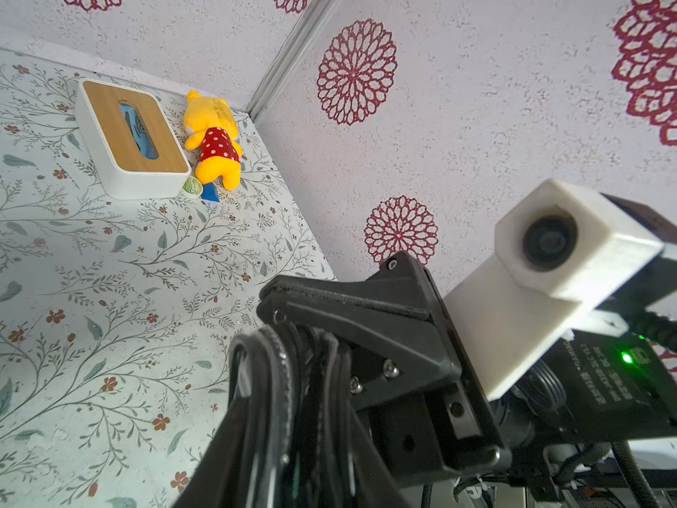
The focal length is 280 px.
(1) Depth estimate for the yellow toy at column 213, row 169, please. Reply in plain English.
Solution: The yellow toy at column 213, row 169 sits about 525 mm away.
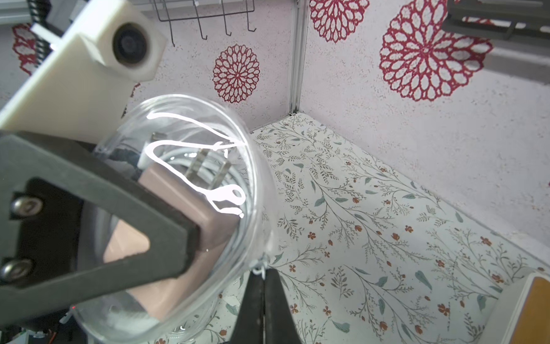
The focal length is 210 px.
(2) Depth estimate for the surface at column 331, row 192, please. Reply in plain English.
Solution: The surface at column 331, row 192 sits about 547 mm away.
